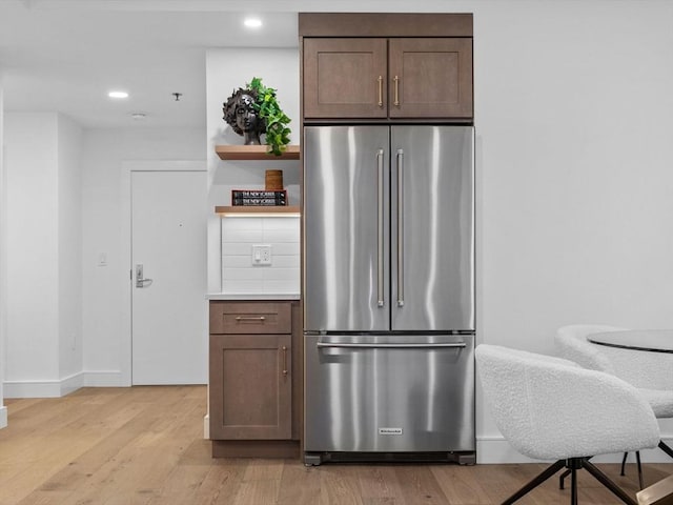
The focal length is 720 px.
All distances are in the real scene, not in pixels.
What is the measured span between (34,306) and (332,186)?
3534 mm

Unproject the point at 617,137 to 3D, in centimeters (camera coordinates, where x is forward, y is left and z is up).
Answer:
(386, -150, 61)

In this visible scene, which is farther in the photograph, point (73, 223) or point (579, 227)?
point (73, 223)

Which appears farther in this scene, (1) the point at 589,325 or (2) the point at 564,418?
(1) the point at 589,325

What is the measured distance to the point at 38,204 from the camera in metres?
6.09

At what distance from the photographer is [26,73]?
486cm

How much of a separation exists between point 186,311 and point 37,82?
2492 mm

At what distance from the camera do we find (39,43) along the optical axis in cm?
426

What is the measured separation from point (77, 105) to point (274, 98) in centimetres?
248

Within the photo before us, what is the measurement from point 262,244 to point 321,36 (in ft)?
4.02

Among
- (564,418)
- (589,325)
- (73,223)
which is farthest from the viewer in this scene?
(73,223)

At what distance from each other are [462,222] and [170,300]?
12.3ft

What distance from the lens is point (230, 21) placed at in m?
3.82

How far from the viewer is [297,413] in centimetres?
393

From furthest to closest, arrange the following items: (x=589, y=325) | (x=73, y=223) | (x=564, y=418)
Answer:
(x=73, y=223) > (x=589, y=325) > (x=564, y=418)

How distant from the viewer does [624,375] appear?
11.1 feet

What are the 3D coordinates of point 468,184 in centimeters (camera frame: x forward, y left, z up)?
(376, -69, 35)

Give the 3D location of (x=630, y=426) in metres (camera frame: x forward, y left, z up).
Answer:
(2.50, -1.01, -0.60)

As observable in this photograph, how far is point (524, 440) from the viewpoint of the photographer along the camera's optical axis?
8.36ft

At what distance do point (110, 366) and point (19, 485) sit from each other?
3.27 metres

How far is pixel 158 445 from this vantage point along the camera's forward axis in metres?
4.27

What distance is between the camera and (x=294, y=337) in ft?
12.9
